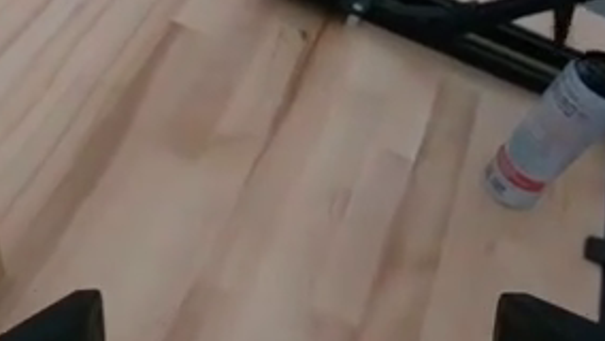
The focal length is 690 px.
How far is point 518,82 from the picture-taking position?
0.791 meters

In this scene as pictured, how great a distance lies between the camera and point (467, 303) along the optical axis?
23.75 inches

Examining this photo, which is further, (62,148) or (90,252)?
(62,148)

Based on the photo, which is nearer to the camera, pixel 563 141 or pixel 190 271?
pixel 190 271

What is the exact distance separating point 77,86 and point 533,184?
0.431m

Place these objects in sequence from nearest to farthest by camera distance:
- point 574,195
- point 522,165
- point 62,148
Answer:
point 62,148 → point 522,165 → point 574,195

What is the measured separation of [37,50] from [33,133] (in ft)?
0.332

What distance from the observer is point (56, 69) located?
63.6cm

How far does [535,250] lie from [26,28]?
1.733 ft

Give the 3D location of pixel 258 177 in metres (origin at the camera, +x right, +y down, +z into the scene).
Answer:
(-0.040, 0.007, 0.623)

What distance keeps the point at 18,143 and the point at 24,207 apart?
66 millimetres

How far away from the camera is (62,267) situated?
0.522m

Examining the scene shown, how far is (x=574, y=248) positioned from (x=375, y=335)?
23.6cm

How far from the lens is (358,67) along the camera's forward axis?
2.437ft

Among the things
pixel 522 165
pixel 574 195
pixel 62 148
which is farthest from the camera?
pixel 574 195

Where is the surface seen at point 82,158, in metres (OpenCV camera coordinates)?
(-0.191, -0.010, 0.586)

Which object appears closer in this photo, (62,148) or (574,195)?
(62,148)

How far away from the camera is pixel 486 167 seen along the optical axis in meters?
0.704

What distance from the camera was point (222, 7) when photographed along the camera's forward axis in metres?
0.743

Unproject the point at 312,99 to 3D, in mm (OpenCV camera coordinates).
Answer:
(8, -70, 698)

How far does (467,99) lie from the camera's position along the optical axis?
757mm

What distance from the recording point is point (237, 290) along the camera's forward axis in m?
0.551

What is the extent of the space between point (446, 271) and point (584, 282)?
0.139 m
